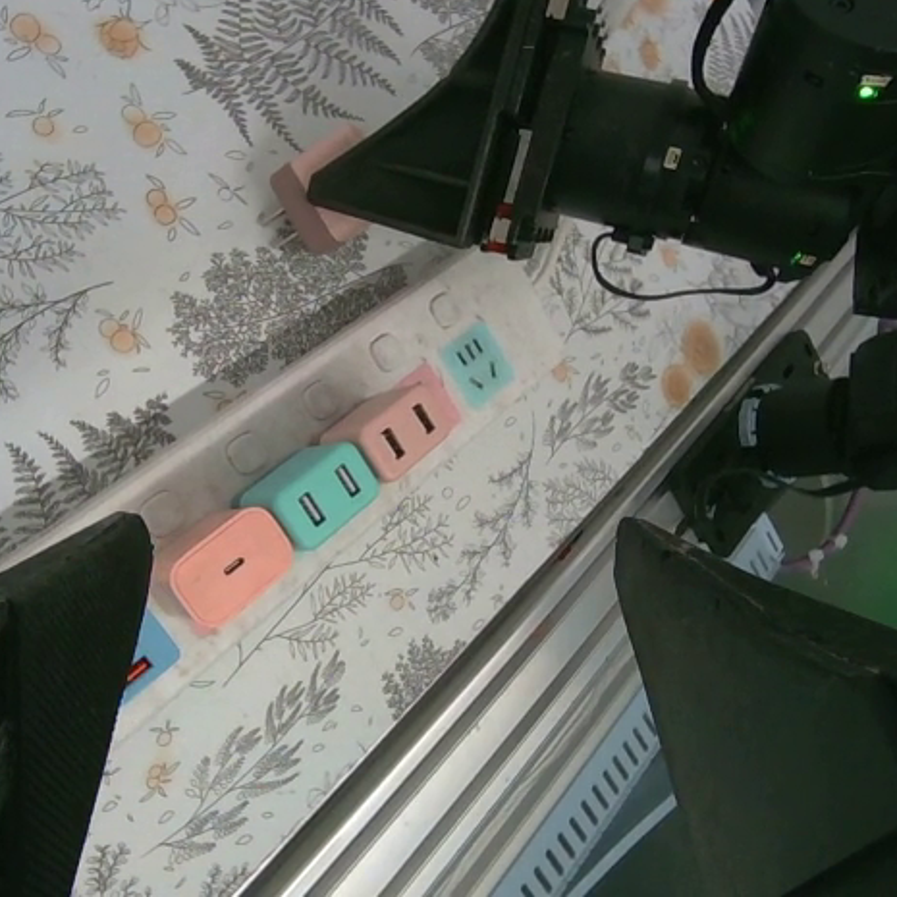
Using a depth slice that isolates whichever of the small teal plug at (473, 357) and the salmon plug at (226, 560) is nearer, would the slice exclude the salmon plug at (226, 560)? no
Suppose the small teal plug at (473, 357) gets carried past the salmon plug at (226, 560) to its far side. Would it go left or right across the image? left
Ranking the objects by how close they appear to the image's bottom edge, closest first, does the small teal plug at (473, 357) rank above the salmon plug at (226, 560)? no
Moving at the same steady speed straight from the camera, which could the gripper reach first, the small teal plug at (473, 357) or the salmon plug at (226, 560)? the salmon plug
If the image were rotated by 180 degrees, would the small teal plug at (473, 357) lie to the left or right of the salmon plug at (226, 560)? left
